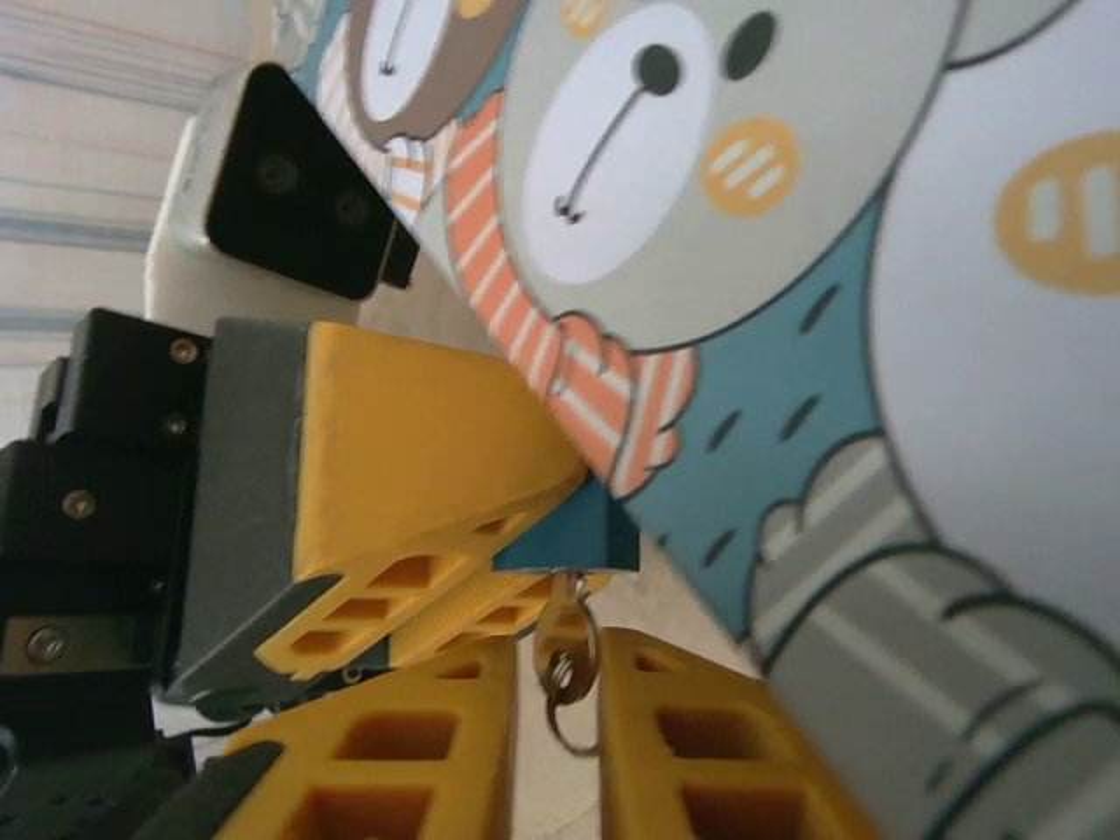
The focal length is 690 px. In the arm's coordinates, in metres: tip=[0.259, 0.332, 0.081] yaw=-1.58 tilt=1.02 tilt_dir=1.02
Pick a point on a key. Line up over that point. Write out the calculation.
Key: at (564, 657)
Spot straight below the gripper: (561, 664)
Error right in the picture ≈ 0.005 m
Error up in the picture ≈ 0.003 m
Picture right, in the arm's axes = (cos(yaw), sin(yaw)) = (cos(-1.58), sin(-1.58)) = (-0.009, -1.000)
Picture up, in the arm's axes = (-sin(yaw), cos(yaw)) = (1.000, -0.009)
Move = error right × picture right + error up × picture up = 0.005 × (-0.009, -1.000) + 0.003 × (1.000, -0.009) = (0.003, -0.005) m
New position = tip + move = (0.259, 0.332) + (0.003, -0.005) = (0.262, 0.327) m
Distance to move = √(0.003² + (-0.005)²) = 0.006 m
Lined up already (within 0.02 m)? 0.006 < 0.02, so yes
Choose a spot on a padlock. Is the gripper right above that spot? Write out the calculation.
Padlock: at (592, 527)
Spot straight below the gripper: (561, 664)
Error right in the picture ≈ 0.006 m
Error up in the picture ≈ 0.020 m
Picture right, in the arm's axes = (cos(yaw), sin(yaw)) = (cos(-1.58), sin(-1.58)) = (-0.009, -1.000)
Picture up, in the arm's axes = (-sin(yaw), cos(yaw)) = (1.000, -0.009)
Move = error right × picture right + error up × picture up = 0.006 × (-0.009, -1.000) + 0.020 × (1.000, -0.009) = (0.020, -0.006) m
New position = tip + move = (0.259, 0.332) + (0.020, -0.006) = (0.279, 0.326) m
Distance to move = √(0.020² + (-0.006)²) = 0.021 m
Lined up (within 0.02 m)? 0.021 ≥ 0.02, so no
